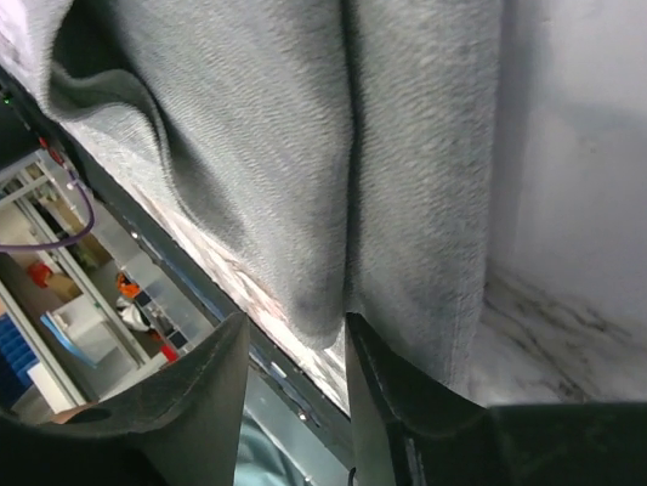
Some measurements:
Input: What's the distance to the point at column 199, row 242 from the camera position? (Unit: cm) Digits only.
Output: 28.9
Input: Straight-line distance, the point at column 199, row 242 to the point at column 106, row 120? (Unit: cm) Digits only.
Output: 12.9
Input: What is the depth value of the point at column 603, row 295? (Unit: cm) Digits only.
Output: 7.9
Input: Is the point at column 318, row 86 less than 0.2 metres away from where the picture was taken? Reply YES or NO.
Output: YES
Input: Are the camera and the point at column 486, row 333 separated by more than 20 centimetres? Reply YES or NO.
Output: NO
